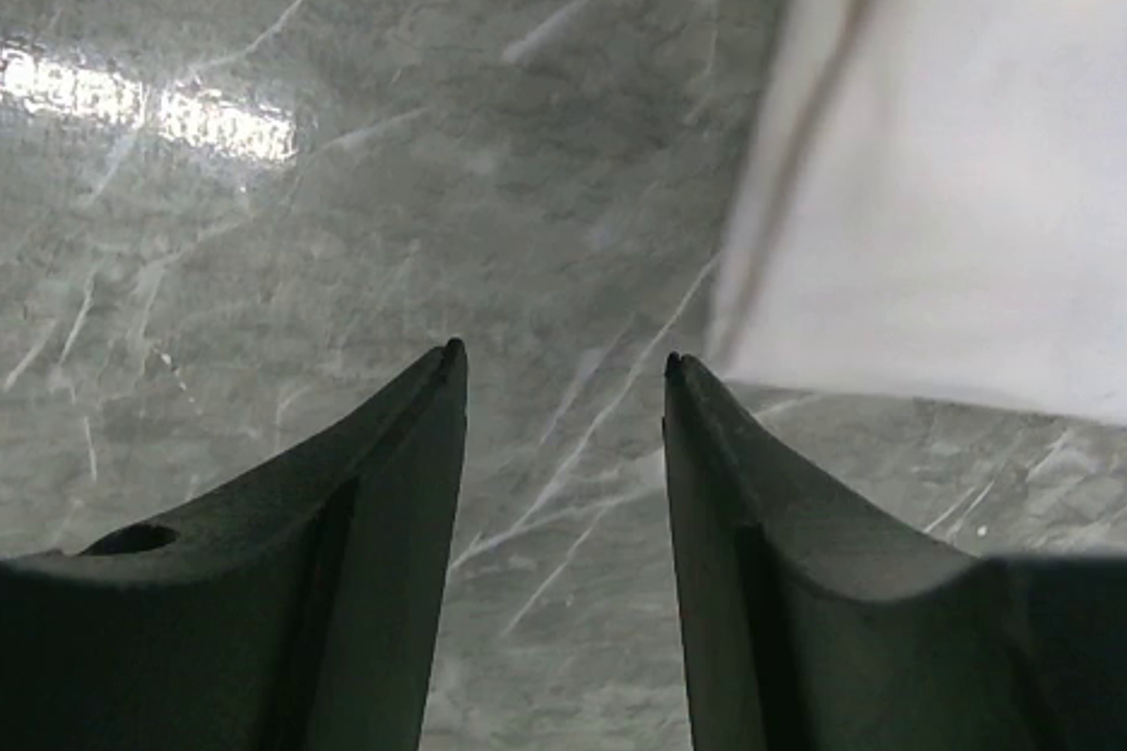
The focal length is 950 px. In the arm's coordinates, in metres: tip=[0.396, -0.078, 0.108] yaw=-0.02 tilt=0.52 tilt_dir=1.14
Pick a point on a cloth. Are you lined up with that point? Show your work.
Cloth: at (1063, 174)
Spot straight below the gripper: (496, 180)
Error right in the picture ≈ 0.157 m
Error up in the picture ≈ -0.006 m
Picture right, in the arm's axes = (cos(yaw), sin(yaw)) = (cos(-0.02), sin(-0.02)) = (1.000, -0.020)
Picture up, in the arm's axes = (-sin(yaw), cos(yaw)) = (0.020, 1.000)
Move = error right * picture right + error up * picture up = 0.157 * (1.000, -0.020) + (-0.006) * (0.020, 1.000) = (0.157, -0.009) m
New position = tip + move = (0.396, -0.078) + (0.157, -0.009) = (0.553, -0.087) m
Length of the move = sqrt(0.157^2 + (-0.009)^2) = 0.157 m
Lined up (within 0.02 m)? 0.157 >= 0.02, so no
